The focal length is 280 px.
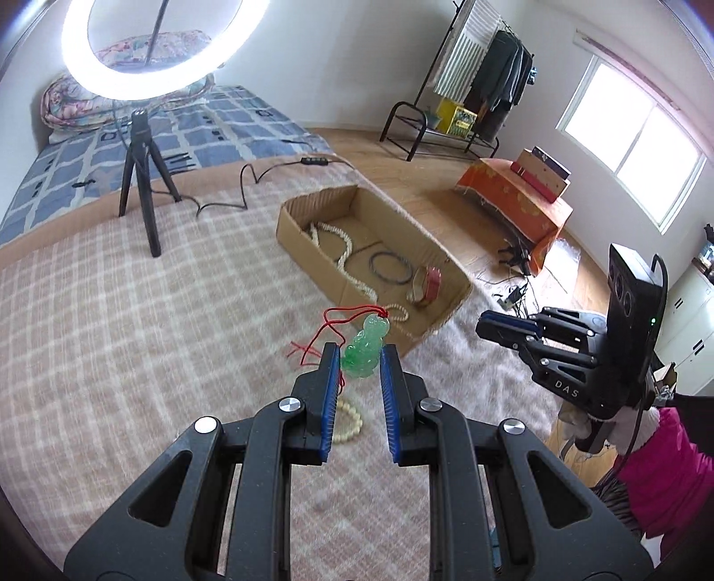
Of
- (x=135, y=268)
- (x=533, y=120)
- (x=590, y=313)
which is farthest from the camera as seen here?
(x=533, y=120)

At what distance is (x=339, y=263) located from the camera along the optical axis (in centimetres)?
39.2

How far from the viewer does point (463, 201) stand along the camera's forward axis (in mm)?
1625

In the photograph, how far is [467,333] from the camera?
1.308 ft

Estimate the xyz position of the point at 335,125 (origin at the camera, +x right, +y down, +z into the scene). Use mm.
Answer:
(-170, -1161, 1806)

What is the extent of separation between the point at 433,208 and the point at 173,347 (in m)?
1.384

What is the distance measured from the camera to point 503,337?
20.2 cm

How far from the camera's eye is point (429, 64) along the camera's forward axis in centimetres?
173.4

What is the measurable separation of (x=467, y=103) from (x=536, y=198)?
123.4 cm

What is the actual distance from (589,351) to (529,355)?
69 millimetres

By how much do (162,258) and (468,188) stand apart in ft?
5.653

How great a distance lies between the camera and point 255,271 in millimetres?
350

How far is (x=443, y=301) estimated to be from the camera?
41.7 cm

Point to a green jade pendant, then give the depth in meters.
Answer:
(367, 346), 0.130 meters

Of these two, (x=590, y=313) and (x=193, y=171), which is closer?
(x=590, y=313)

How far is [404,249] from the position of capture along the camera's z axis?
0.446 m

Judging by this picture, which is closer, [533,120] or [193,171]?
[193,171]

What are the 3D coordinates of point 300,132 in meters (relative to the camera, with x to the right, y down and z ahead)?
(-0.184, -0.479, 0.781)
